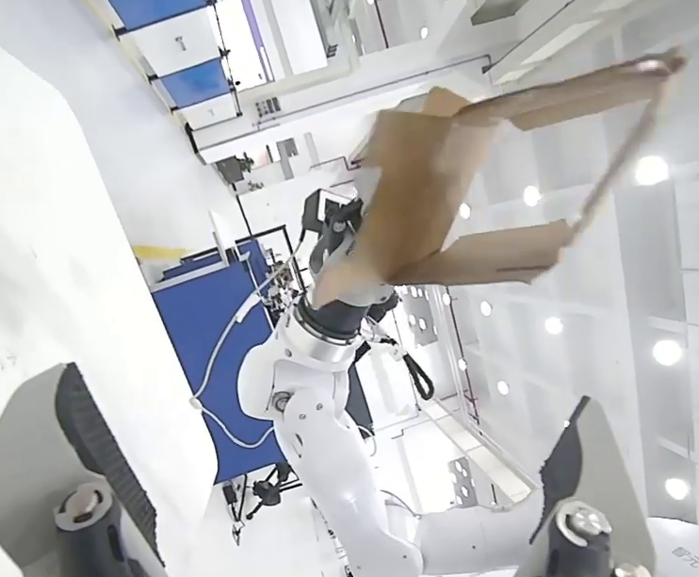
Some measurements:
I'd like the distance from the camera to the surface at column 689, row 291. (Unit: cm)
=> 443.5 cm
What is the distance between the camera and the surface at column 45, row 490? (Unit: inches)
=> 2.8 in
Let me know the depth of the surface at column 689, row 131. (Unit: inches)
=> 158.0 in
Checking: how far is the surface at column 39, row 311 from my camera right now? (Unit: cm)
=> 38.2 cm
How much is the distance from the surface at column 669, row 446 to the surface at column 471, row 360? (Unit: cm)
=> 305.5 cm
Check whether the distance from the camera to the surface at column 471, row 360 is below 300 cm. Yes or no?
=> no
